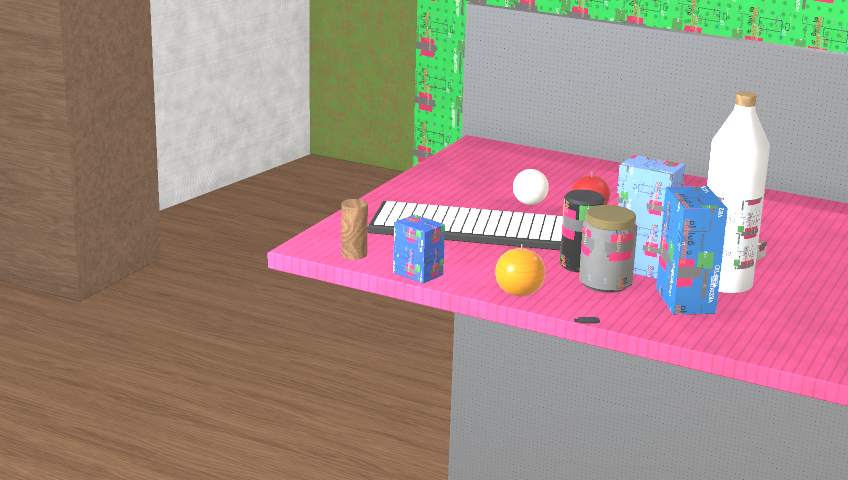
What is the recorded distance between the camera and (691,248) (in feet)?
6.906

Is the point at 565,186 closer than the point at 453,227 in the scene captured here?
No

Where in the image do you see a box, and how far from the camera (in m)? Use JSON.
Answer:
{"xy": [419, 248], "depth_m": 2.211}

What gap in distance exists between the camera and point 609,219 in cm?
217.8

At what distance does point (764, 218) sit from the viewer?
2.542 m

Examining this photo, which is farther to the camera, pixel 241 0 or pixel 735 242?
pixel 241 0

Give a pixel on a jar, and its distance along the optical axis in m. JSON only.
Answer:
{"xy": [608, 248], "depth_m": 2.181}

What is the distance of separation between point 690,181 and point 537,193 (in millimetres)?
358

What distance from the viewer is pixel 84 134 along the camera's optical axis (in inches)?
160.53

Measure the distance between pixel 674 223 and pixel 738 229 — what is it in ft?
0.410

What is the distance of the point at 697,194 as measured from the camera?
7.017 feet

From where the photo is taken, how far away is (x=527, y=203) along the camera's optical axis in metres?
2.558

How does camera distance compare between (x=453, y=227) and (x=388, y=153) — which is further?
(x=388, y=153)

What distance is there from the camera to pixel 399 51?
522.4cm

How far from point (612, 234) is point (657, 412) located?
35.03 inches

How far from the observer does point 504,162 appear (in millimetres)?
2795

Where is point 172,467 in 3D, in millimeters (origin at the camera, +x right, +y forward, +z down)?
(-596, 3355, 539)

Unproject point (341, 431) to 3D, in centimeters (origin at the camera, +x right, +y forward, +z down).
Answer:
(-20.6, 353.6, 47.8)

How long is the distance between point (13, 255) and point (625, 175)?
2566 mm
